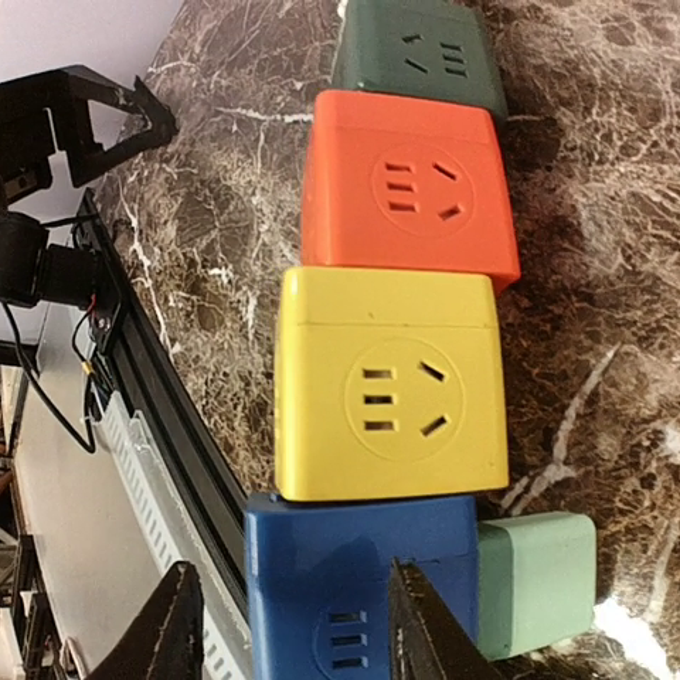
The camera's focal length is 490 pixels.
Prompt: If the white power strip and the dark green cube at 422,48 were lined up directly in front of the lens without changing how far each is from it, which would stay fully visible, the white power strip or the dark green cube at 422,48? Answer in JSON.
Response: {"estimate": "the dark green cube"}

Prompt: Which of the blue cube at 322,558 or the white power strip would a ball rolled straight from the camera at constant speed hit first, if aimed at each in turn? Answer in JSON.
Response: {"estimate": "the blue cube"}

Prompt: If this photo were rotated a quarter turn clockwise, would the dark green cube at 422,48 end up below or above the white power strip? Answer in JSON.
Response: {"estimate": "below"}

Prompt: A lid slides in horizontally and hides the white power strip only after hiding the blue cube at 322,558. From which side of the image does it enter: right or left? Answer in JSON.
Response: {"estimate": "right"}

